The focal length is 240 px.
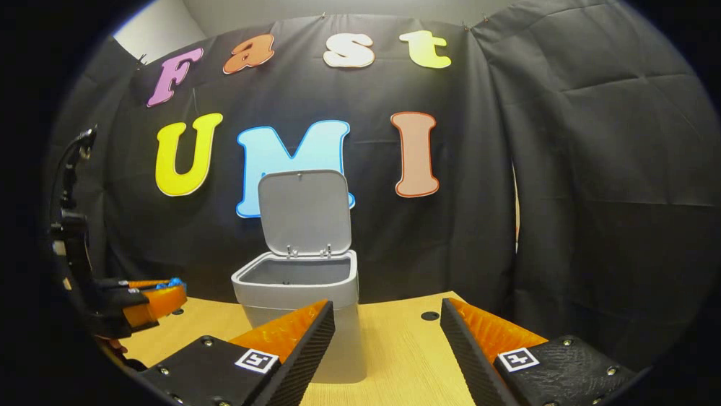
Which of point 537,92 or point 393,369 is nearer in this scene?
point 393,369

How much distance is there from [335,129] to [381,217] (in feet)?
1.062

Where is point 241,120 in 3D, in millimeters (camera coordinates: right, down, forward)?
(-393, -298, 626)

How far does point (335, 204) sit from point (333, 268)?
152 millimetres

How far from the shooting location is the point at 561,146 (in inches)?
17.64

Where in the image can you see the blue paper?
[175,282]

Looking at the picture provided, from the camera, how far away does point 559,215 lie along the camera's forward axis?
471 mm

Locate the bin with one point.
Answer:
[299, 284]

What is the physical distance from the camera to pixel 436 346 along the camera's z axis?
1.388 ft

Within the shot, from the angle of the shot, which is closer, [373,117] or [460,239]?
[373,117]

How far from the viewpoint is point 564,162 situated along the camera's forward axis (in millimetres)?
447

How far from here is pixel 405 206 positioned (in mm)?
692

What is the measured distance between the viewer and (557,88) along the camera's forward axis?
0.410m

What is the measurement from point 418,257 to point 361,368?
47.0cm

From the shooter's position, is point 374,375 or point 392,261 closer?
point 374,375

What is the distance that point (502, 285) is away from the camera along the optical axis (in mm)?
649

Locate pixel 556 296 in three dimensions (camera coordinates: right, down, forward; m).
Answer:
(0.586, 0.329, 0.447)

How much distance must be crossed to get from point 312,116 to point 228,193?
0.368m

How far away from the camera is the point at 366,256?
686 millimetres
